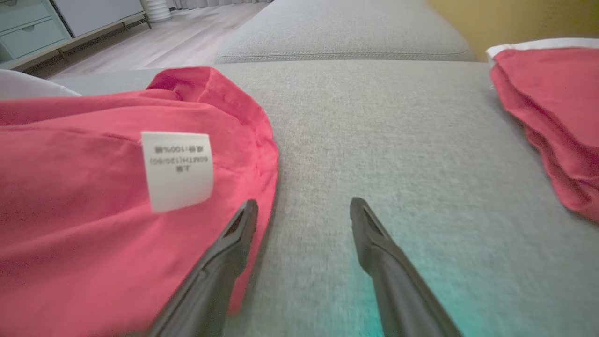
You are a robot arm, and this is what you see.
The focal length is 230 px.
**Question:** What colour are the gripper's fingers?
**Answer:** The gripper's fingers are dark grey or black.

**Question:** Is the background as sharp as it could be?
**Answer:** No, it's a little soft.

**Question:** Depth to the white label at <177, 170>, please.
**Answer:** 9.6 centimeters

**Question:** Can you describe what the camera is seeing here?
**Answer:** The two dark fingers of a gripper point out over a padded grey surface that looks like a sofa seat. Pinkish-red fabric lies on the left with a printed tag showing, and more folded red fabric sits at the right edge. Behind it are a cushion, a pale wood-look floor and part of a cabinet.

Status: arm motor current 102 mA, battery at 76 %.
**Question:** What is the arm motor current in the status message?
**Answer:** The arm motor current is 102 mA.

